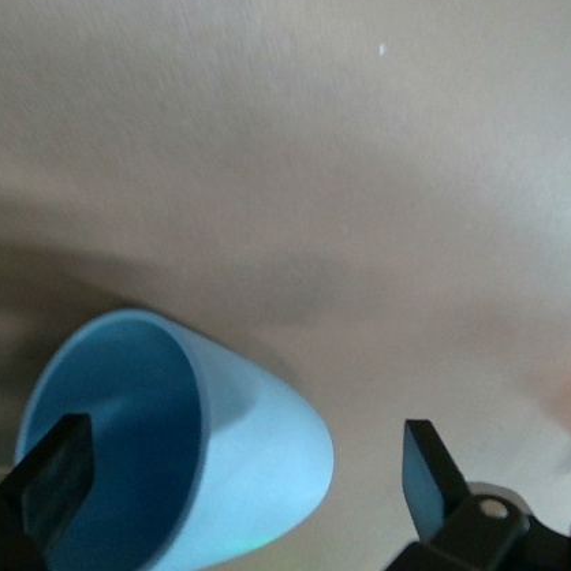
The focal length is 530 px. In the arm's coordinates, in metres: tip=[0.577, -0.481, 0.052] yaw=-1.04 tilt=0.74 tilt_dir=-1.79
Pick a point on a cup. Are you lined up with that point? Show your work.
Cup: pixel (252, 443)
Spot straight below the gripper: (248, 449)
Gap right in the picture ≈ 0.002 m
Gap up in the picture ≈ 0.003 m
Picture right, in the arm's axes = (cos(yaw), sin(yaw)) = (cos(-1.04), sin(-1.04)) = (0.506, -0.862)
Picture up, in the arm's axes = (-sin(yaw), cos(yaw)) = (0.862, 0.506)
Move = gap right * picture right + gap up * picture up = 0.002 * (0.506, -0.862) + 0.003 * (0.862, 0.506) = (0.004, 0.000) m
Target = tip + move = (0.577, -0.481) + (0.004, 0.000) = (0.581, -0.481) m
Distance to move = sqrt(0.004^2 + 0.000^2) = 0.004 m
Lined up (within 0.02 m)? 0.004 < 0.02, so yes
